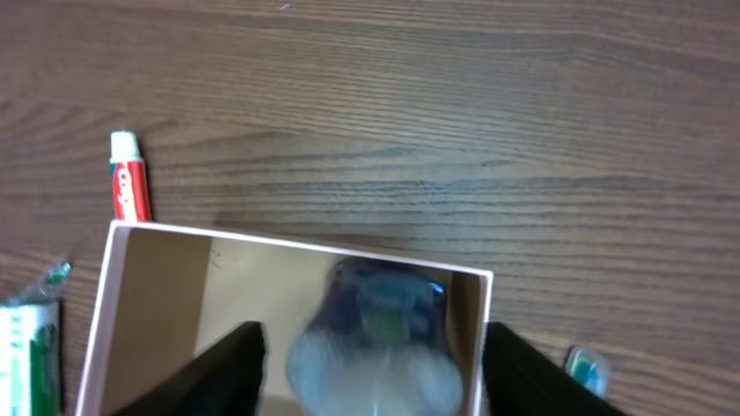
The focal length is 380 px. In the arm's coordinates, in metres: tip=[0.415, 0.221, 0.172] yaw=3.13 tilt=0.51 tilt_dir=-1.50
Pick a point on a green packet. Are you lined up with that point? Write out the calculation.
Green packet: pixel (29, 310)
Where the gripper would land: (379, 274)
Offset right in the image ≈ -0.247 m
Offset up in the image ≈ -0.025 m
Image right, in the arm's axes = (cos(yaw), sin(yaw)) = (cos(3.13), sin(3.13)) = (-1.000, 0.012)
Image up, in the arm's axes = (-sin(yaw), cos(yaw)) = (-0.012, -1.000)
Move = offset right × image right + offset up × image up = -0.247 × (-1.000, 0.012) + (-0.025) × (-0.012, -1.000) = (0.247, 0.022) m
Target = tip + move = (0.415, 0.221) + (0.247, 0.022) = (0.662, 0.243) m
Length of the move = √(0.247² + 0.022²) = 0.248 m
Lined up (within 0.02 m)? 0.248 ≥ 0.02, so no
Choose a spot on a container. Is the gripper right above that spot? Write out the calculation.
Container: pixel (193, 281)
Where the gripper would land: (379, 274)
Offset right in the image ≈ -0.130 m
Offset up in the image ≈ -0.005 m
Image right, in the arm's axes = (cos(yaw), sin(yaw)) = (cos(3.13), sin(3.13)) = (-1.000, 0.012)
Image up, in the arm's axes = (-sin(yaw), cos(yaw)) = (-0.012, -1.000)
Move = offset right × image right + offset up × image up = -0.130 × (-1.000, 0.012) + (-0.005) × (-0.012, -1.000) = (0.130, 0.003) m
Target = tip + move = (0.415, 0.221) + (0.130, 0.003) = (0.545, 0.224) m
Length of the move = √(0.130² + 0.003²) = 0.130 m
Lined up (within 0.02 m)? 0.130 ≥ 0.02, so no
